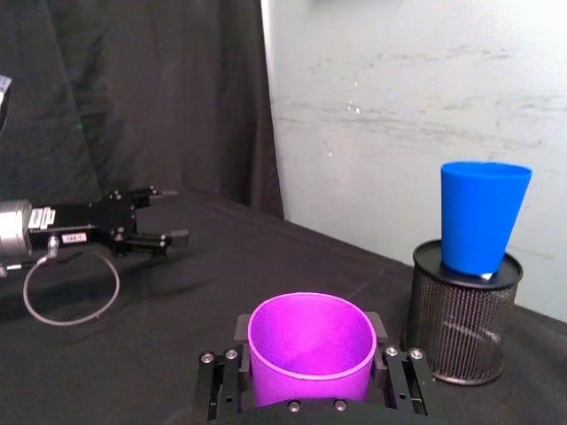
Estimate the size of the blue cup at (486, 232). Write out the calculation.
Real size ~ 9.3 cm
Edges: (486, 162), (486, 273)
Size in the image = 273 - 162 = 111 px
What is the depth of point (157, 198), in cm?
42.8
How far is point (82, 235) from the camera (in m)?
0.353
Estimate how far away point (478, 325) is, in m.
0.269
